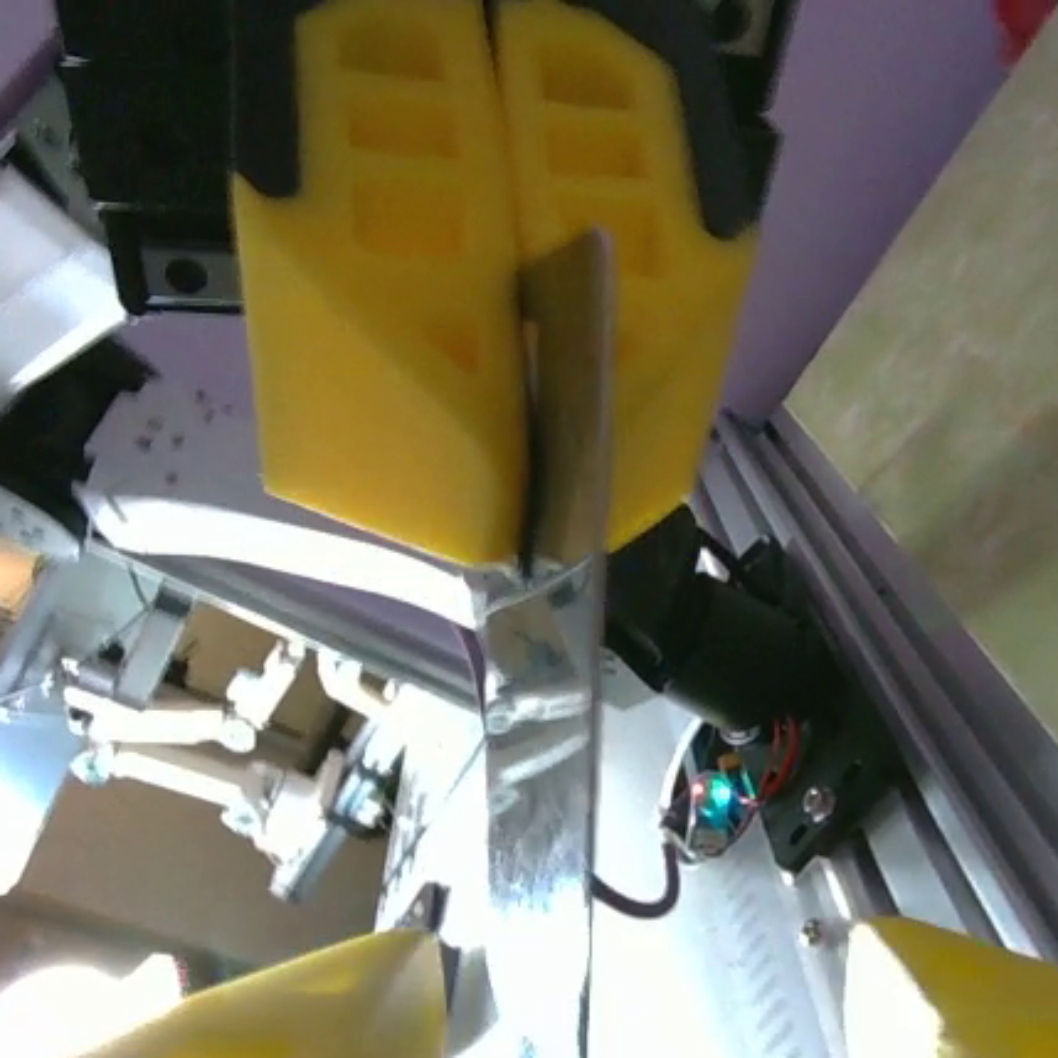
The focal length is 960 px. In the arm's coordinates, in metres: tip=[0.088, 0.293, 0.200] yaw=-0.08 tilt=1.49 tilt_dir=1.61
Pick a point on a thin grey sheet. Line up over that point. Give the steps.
Thin grey sheet: pixel (548, 815)
Spot straight below the gripper: (646, 969)
Gap right in the image ≈ 0.005 m (as if seen from straight overhead; perspective puts the point's pixel left of the landing spot)
Gap up in the image ≈ 0.008 m
Image right, in the arm's axes = (cos(yaw), sin(yaw)) = (cos(-0.08), sin(-0.08)) = (0.997, -0.080)
Image up, in the arm's axes = (-sin(yaw), cos(yaw)) = (0.080, 0.997)
Move = gap right × image right + gap up × image up = 0.005 × (0.997, -0.080) + 0.008 × (0.080, 0.997) = (0.006, 0.008) m
New position = tip + move = (0.088, 0.293) + (0.006, 0.008) = (0.094, 0.301) m
Distance to move = √(0.006² + 0.008²) = 0.010 m
Already lined up (within 0.02 m)? 0.010 < 0.02, so yes
